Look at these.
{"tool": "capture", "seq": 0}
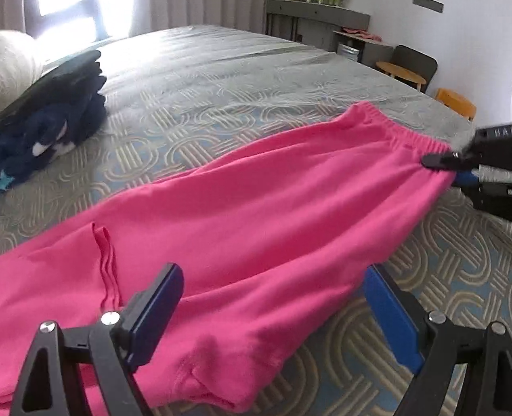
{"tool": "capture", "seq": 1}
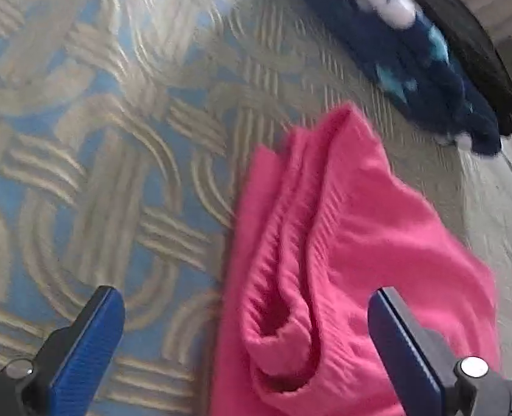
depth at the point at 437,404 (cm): 6
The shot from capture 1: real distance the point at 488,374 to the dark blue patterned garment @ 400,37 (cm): 27
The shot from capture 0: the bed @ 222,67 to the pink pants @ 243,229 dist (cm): 43
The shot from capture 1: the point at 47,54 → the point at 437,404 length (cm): 15
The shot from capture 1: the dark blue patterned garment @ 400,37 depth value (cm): 26
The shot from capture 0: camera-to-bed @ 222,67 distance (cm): 46
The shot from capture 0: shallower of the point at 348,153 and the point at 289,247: point at 289,247
